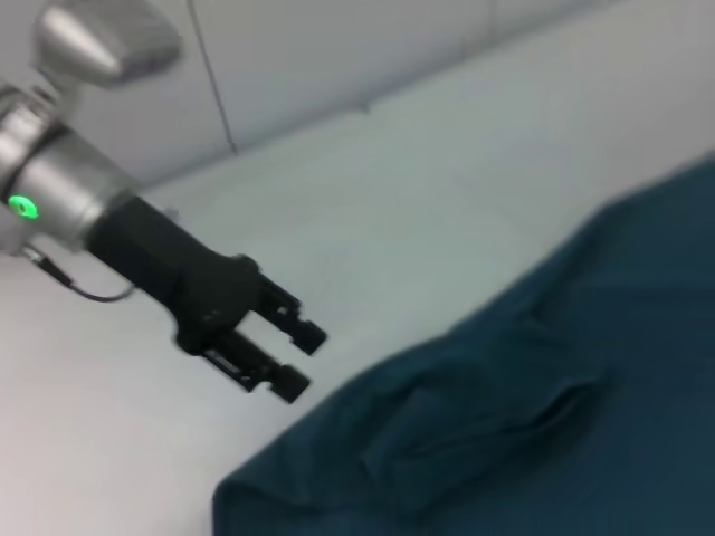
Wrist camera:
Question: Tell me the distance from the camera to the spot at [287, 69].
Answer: Depth: 76.9 cm.

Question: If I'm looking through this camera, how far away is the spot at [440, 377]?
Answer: Its depth is about 50.7 cm.

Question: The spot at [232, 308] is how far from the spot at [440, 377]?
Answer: I get 19.3 cm.

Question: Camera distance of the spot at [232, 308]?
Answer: Roughly 37.8 cm.

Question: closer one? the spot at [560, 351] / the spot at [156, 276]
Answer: The spot at [156, 276] is nearer the lens.

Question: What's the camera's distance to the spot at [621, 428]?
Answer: 46.1 cm.

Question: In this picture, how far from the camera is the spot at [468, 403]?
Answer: That's 49.1 cm.

